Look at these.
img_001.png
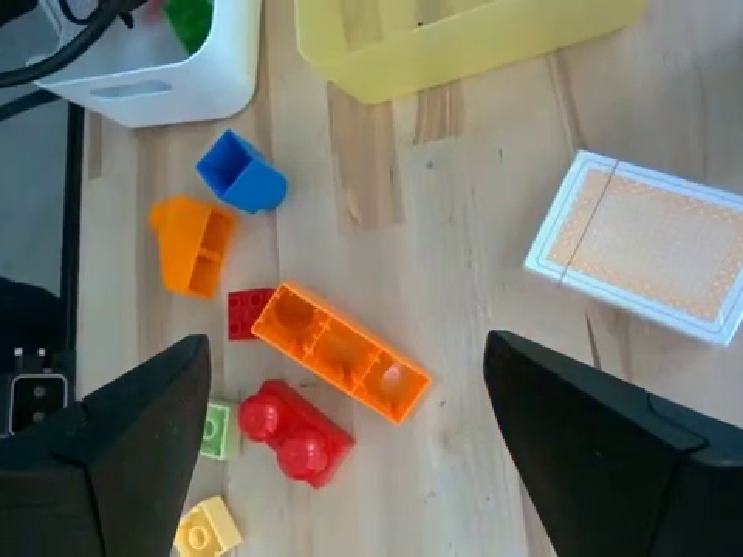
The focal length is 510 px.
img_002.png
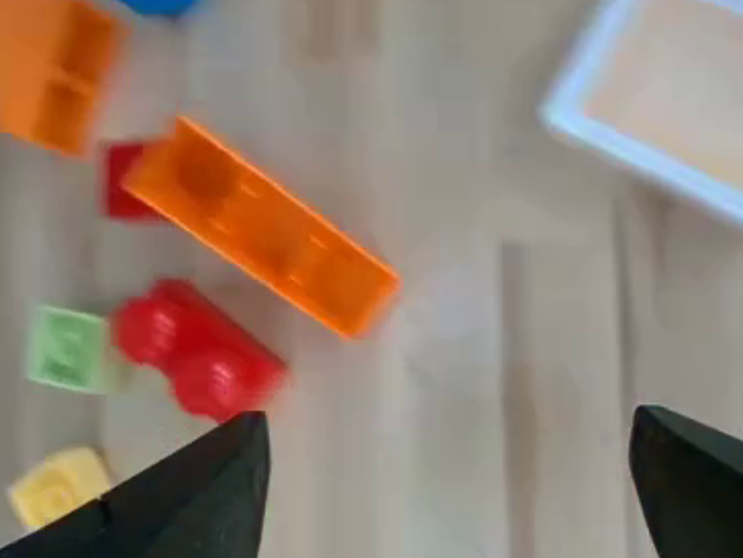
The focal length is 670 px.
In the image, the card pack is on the right.
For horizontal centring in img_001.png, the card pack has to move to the left.
